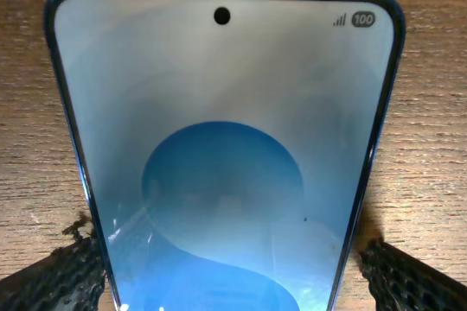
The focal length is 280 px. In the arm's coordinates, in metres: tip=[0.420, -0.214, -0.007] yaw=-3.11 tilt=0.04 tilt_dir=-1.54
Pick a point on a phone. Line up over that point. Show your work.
Phone: at (225, 93)
Spot straight below the gripper: (238, 255)
Gap right in the picture ≈ -0.003 m
Gap up in the picture ≈ 0.056 m
Picture right, in the arm's axes = (cos(yaw), sin(yaw)) = (cos(-3.11), sin(-3.11)) = (-1.000, -0.032)
Picture up, in the arm's axes = (-sin(yaw), cos(yaw)) = (0.032, -1.000)
Move = gap right × picture right + gap up × picture up = -0.003 × (-1.000, -0.032) + 0.056 × (0.032, -1.000) = (0.005, -0.056) m
Target = tip + move = (0.420, -0.214) + (0.005, -0.056) = (0.425, -0.270) m
Distance to move = √(0.005² + (-0.056)²) = 0.056 m
Lined up already (within 0.02 m)? 0.056 ≥ 0.02, so no
